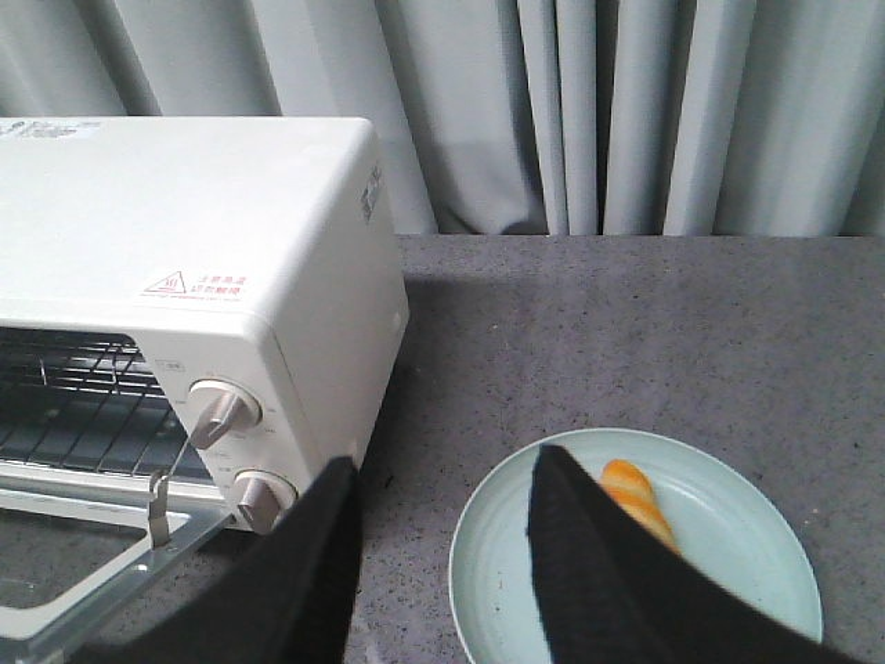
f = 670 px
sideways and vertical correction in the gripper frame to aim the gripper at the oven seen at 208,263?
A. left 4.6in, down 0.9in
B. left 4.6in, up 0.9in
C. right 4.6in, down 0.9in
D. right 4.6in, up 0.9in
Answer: A
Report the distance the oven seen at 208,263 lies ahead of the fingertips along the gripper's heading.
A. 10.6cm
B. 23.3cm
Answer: B
